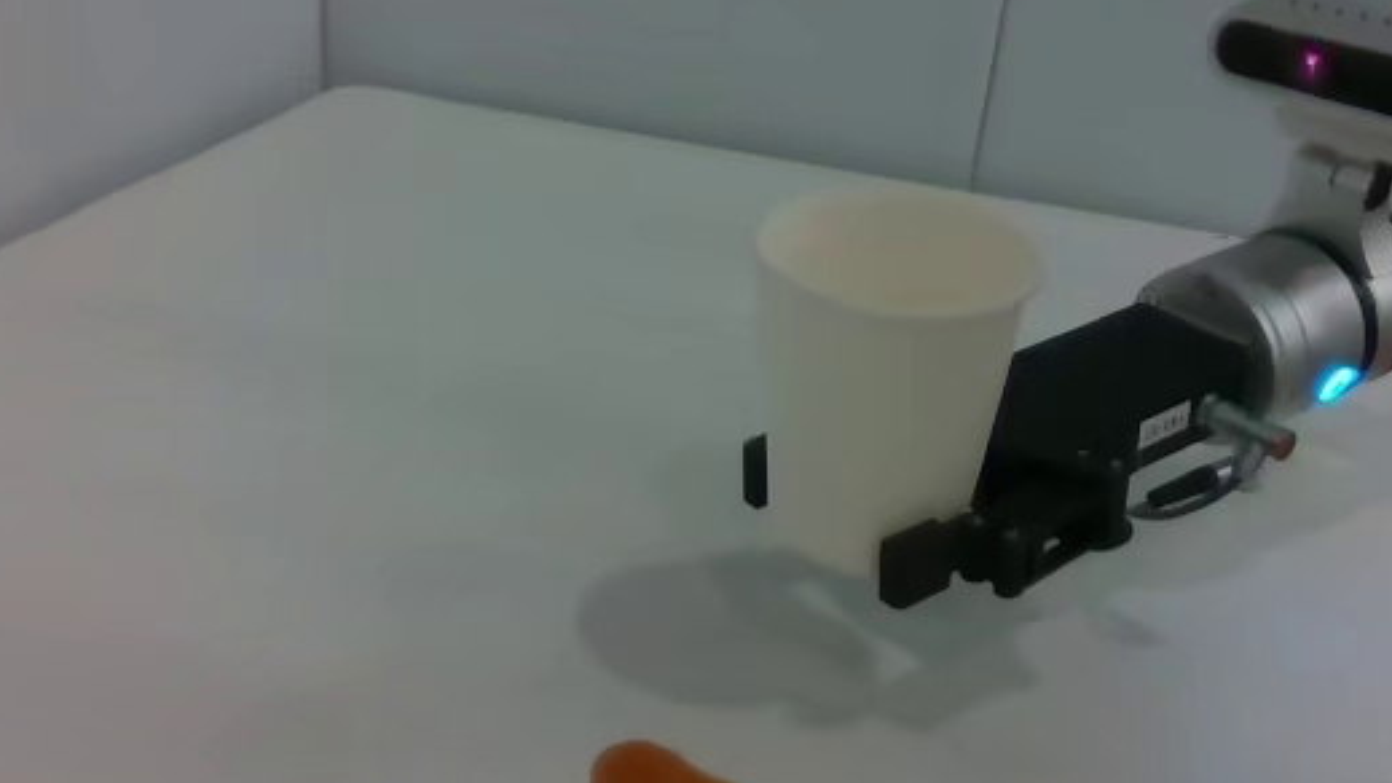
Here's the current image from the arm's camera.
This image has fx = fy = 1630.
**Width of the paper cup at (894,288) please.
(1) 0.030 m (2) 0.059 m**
2

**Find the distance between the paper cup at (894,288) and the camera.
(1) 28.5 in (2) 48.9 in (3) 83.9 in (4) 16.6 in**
4

